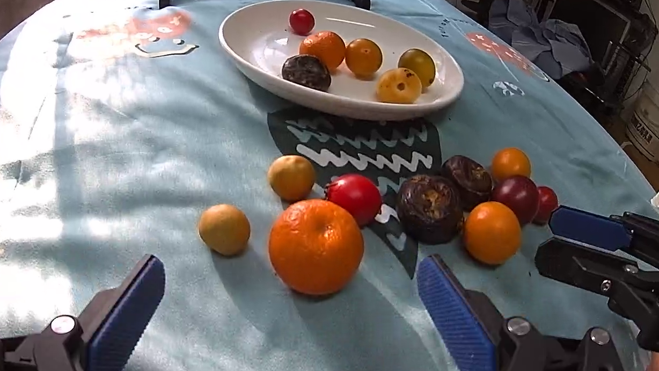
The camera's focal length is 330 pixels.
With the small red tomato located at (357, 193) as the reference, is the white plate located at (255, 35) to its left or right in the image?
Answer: left
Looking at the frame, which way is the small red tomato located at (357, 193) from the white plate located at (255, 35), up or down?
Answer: down
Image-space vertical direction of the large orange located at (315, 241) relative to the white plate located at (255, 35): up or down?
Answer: down
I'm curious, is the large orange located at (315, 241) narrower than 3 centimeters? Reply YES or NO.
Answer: NO
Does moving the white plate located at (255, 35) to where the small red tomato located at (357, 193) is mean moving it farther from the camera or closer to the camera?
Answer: closer
